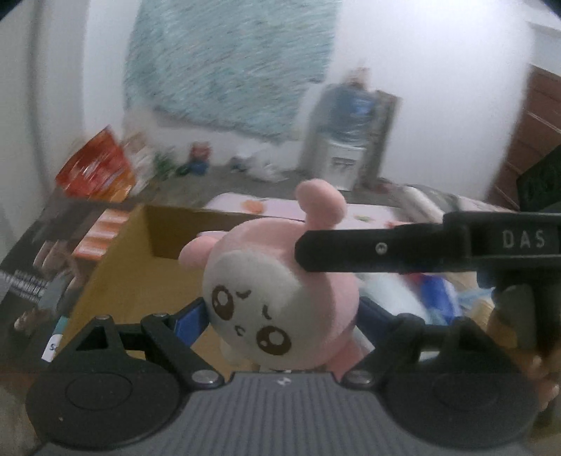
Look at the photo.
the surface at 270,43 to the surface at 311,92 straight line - 0.5 metres
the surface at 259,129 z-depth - 1.7 metres
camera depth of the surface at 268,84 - 1.5 metres
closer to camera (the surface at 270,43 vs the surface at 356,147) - The surface at 270,43
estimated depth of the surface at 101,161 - 1.1 metres
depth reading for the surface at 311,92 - 1.6 metres
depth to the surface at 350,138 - 1.6 metres
